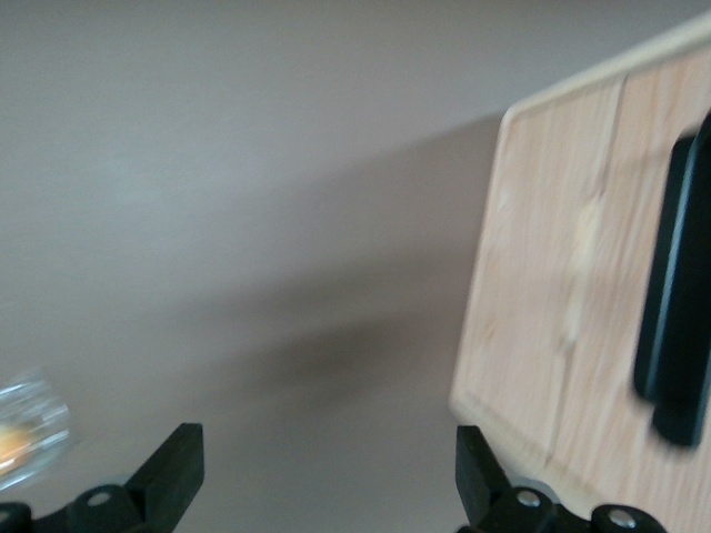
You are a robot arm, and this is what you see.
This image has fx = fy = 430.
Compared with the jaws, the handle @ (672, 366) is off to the right.
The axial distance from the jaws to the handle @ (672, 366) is 0.073 meters.
